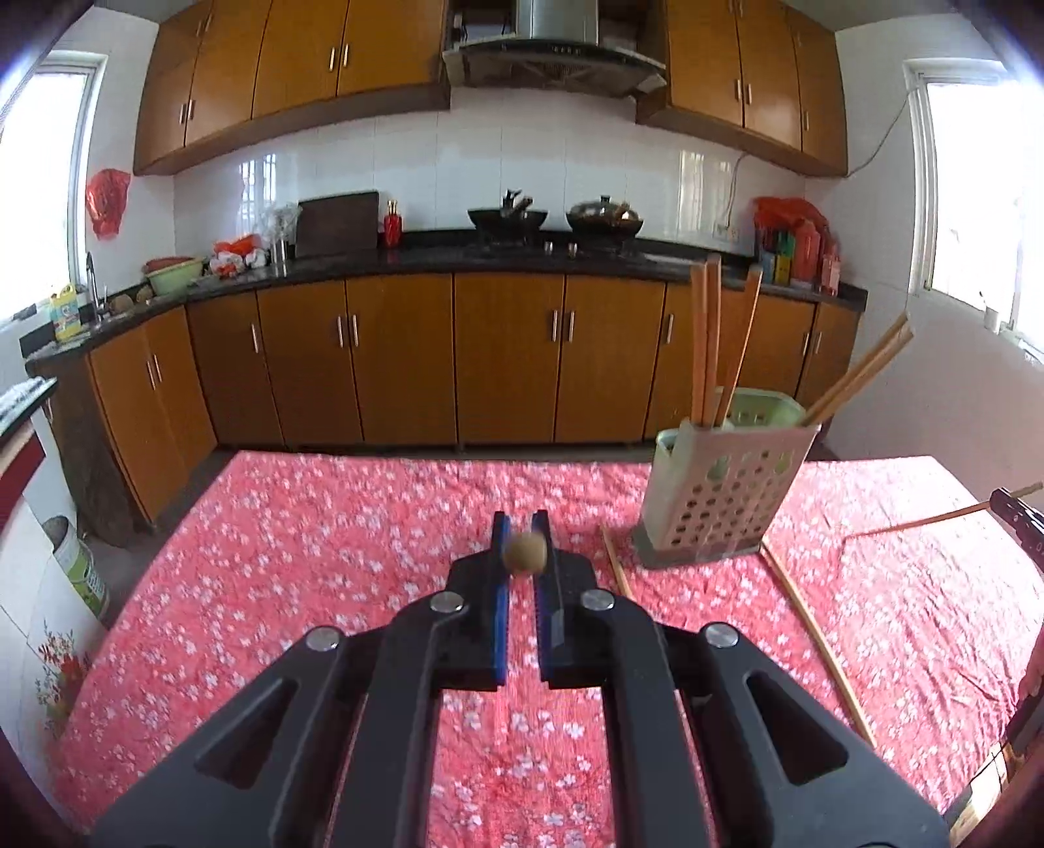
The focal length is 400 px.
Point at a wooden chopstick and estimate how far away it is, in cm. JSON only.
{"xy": [524, 553], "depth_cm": 9.0}
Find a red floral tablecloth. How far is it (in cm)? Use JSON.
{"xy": [294, 555], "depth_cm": 30.6}
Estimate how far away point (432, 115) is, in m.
1.41
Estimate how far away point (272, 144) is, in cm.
134.3
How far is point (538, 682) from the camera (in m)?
0.23
